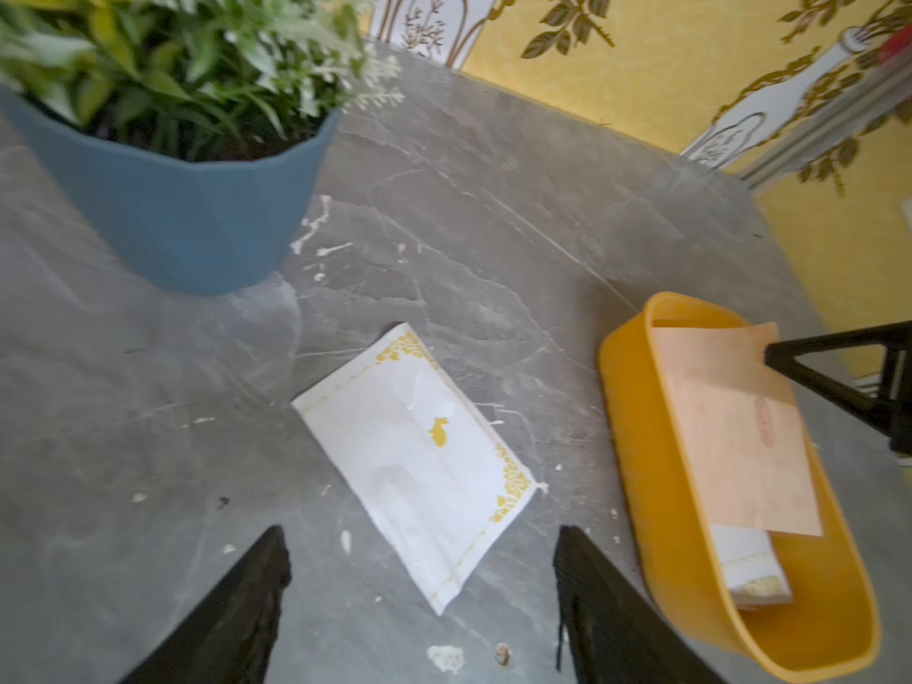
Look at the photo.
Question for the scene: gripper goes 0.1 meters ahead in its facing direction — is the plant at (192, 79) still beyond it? nope
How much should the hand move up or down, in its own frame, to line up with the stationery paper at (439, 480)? You'd move 10.1 centimeters down.
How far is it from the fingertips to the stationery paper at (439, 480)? Distance is 15.3 centimeters.
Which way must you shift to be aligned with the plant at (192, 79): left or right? It's left for the plant at (192, 79).
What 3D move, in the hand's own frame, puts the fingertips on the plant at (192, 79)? The gripper should go 7.1 centimeters left, 10.0 centimeters up and 7.8 centimeters forward.
